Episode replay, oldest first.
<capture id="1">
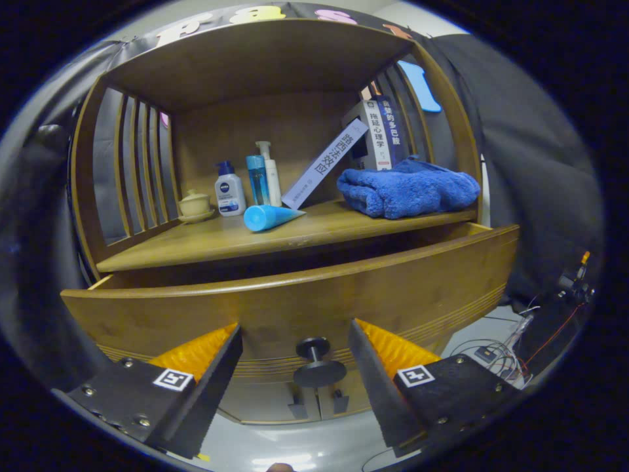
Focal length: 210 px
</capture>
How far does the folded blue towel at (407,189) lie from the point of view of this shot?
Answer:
Around 0.224 m.
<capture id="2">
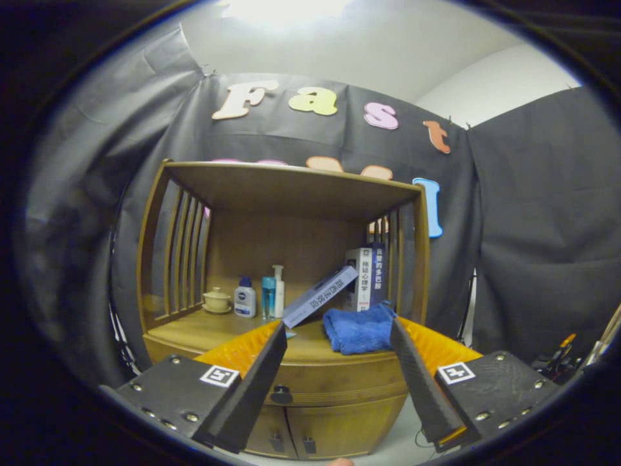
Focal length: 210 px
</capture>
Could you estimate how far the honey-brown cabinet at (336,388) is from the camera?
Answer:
Around 0.281 m.
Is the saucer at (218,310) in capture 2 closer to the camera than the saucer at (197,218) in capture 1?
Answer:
No.
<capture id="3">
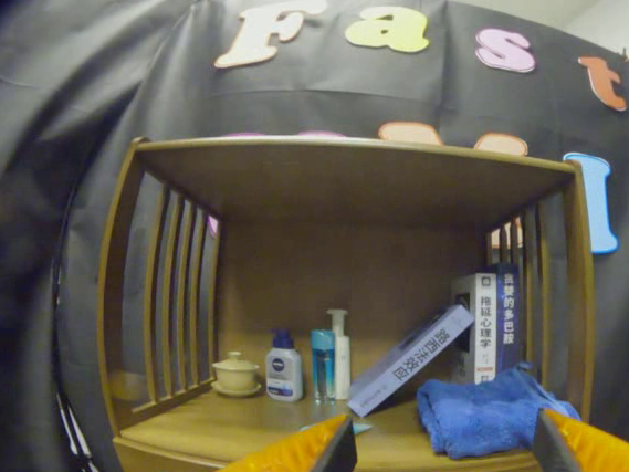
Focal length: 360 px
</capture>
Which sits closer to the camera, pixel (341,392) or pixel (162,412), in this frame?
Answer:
Pixel (162,412).
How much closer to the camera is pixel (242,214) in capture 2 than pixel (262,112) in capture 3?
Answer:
0.114 m.
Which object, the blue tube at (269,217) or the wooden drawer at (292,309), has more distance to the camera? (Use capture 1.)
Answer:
The blue tube.
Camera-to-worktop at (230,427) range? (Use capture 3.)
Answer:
Around 0.416 m.
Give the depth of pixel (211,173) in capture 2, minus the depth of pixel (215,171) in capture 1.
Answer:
-0.089 m.
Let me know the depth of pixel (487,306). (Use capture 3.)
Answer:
Around 0.472 m.
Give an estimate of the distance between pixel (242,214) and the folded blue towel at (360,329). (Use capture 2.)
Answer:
Around 0.536 m.
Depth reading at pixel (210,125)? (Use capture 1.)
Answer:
Around 0.443 m.
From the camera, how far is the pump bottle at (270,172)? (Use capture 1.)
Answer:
Around 0.455 m.
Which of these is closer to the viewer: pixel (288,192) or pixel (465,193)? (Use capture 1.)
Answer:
Pixel (465,193).
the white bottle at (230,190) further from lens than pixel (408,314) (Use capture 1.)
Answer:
Yes.
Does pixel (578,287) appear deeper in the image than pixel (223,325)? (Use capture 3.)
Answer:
No.
